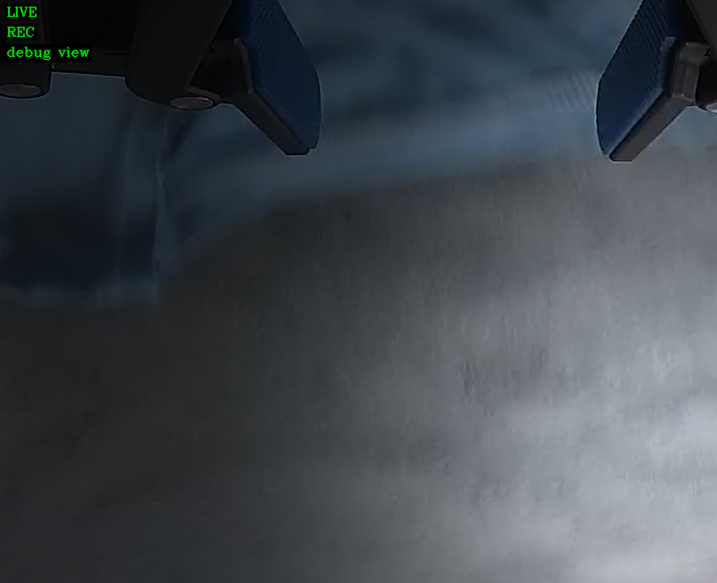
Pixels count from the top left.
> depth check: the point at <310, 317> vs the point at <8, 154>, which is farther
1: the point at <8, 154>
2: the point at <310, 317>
2: the point at <310, 317>
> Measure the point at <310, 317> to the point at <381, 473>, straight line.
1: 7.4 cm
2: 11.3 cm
2: 11.3 cm
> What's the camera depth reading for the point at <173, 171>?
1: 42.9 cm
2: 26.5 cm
2: 26.5 cm
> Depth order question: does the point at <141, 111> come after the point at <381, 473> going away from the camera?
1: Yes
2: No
2: No
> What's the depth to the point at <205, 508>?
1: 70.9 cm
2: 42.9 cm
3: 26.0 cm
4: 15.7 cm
2: 42.9 cm
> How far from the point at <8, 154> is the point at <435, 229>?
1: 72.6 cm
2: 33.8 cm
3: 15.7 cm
3: 15.7 cm
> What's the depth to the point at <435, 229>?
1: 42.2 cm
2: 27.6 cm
2: 27.6 cm
